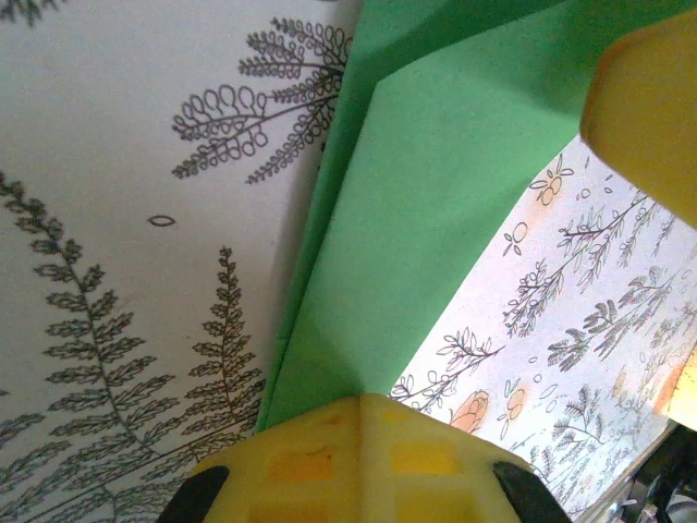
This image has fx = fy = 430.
Q: What's nearer the camera in this picture, the folded sheet @ (414, 218) or pixel (624, 97)?
A: pixel (624, 97)
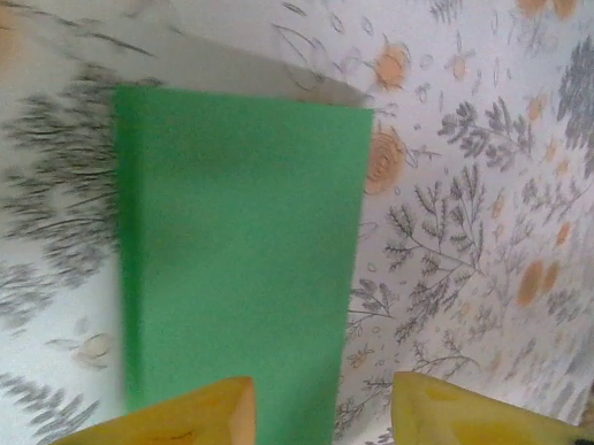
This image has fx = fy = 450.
Q: What's nearer the camera in this picture, pixel (251, 132) or pixel (100, 7)?
A: pixel (100, 7)
